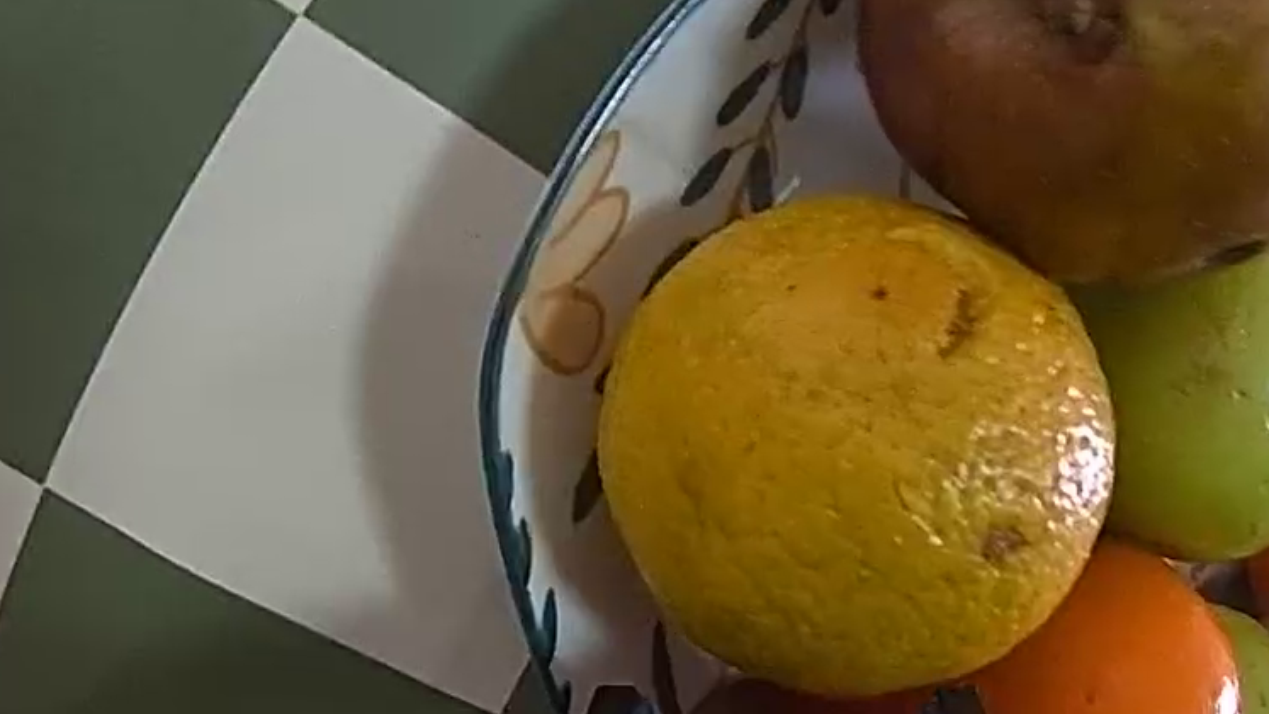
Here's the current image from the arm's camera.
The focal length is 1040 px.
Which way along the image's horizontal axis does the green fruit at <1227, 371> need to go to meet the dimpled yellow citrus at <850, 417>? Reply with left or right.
left
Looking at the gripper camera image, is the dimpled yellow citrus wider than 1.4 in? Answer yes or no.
yes
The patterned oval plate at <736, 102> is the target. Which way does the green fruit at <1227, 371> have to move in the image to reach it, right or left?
left
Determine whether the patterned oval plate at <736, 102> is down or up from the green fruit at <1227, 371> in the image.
up
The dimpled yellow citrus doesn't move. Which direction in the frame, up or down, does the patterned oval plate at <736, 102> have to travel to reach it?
down
